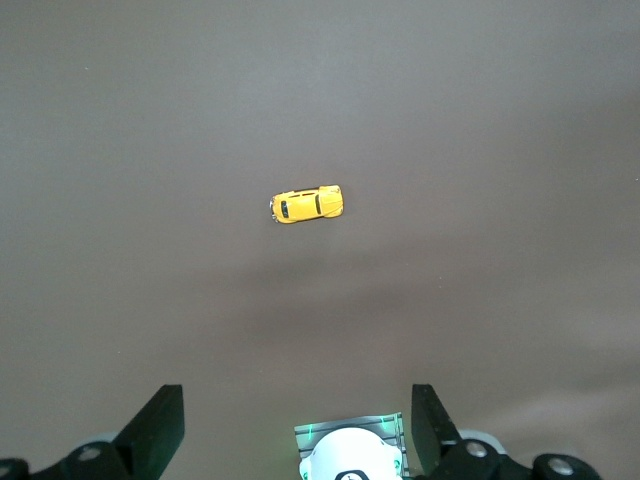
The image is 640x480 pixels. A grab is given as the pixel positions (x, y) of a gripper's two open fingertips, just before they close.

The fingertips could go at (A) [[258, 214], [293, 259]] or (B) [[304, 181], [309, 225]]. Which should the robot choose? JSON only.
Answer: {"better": "B", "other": "misses"}

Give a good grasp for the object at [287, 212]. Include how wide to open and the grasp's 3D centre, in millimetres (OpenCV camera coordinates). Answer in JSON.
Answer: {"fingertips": [[304, 183], [309, 224]], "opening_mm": 63, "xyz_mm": [-24, -62, 594]}

